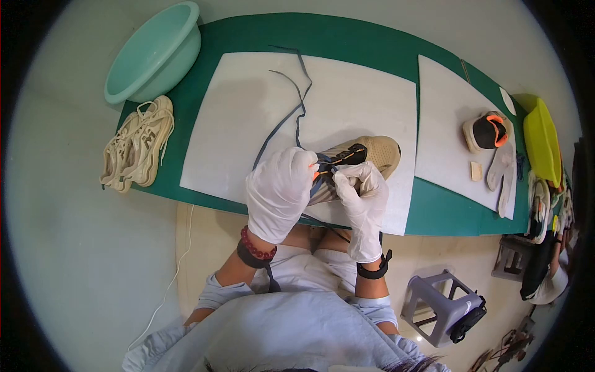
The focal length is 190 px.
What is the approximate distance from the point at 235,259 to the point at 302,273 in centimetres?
22.9

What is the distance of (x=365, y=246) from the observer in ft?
0.878

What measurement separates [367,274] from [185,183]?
0.421 meters

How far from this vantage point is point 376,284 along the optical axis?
0.957 feet

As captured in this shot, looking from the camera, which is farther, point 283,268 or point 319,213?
point 283,268

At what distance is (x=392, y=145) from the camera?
0.294 m

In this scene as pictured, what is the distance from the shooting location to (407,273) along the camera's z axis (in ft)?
3.238

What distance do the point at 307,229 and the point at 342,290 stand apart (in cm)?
23.3

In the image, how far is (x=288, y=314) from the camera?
0.236 m

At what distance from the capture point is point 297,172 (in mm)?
228

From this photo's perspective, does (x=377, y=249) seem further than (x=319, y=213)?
No

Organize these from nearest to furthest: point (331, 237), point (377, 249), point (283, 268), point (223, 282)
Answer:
1. point (377, 249)
2. point (223, 282)
3. point (283, 268)
4. point (331, 237)

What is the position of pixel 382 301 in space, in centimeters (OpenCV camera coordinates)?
(17.3, 23.4, 30.3)

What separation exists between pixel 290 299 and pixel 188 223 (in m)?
1.093

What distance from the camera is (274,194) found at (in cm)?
23.0

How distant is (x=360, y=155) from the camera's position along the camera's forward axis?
0.293m

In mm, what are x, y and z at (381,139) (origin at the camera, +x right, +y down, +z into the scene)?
(147, -78, 298)

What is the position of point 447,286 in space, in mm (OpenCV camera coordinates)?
(1098, 734, 906)

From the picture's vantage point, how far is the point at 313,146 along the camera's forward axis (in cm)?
36.8

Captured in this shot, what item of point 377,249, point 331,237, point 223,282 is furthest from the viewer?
point 331,237

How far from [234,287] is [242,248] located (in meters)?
0.086

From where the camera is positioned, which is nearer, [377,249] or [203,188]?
[377,249]

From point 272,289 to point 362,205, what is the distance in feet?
0.953
